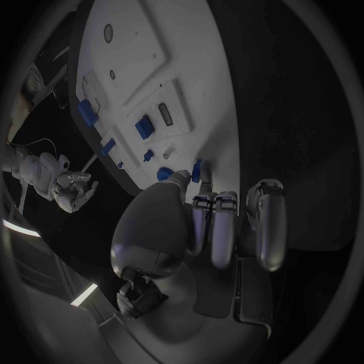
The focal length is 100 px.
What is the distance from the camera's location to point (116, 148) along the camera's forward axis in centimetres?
23.6

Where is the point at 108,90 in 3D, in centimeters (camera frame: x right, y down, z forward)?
(-13.7, -13.2, 12.8)

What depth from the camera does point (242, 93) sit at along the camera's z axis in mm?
75

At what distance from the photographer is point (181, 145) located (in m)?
0.145

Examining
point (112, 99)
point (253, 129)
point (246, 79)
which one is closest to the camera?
point (246, 79)

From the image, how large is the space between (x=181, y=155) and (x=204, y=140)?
4.8 cm

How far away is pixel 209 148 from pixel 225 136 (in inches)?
0.99

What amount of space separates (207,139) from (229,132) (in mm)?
28

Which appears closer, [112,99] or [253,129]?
[253,129]

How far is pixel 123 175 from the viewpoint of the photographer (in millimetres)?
440

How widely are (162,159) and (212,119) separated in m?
0.117

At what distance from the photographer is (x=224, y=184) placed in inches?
6.04

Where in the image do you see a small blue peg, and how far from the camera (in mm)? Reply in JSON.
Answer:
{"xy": [196, 170], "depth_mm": 133}

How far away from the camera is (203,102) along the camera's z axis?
0.092m

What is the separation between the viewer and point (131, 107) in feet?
0.444

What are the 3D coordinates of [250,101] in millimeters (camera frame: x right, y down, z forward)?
(65, -63, 77)

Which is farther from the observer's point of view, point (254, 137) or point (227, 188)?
point (227, 188)

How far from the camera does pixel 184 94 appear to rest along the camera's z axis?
0.094m
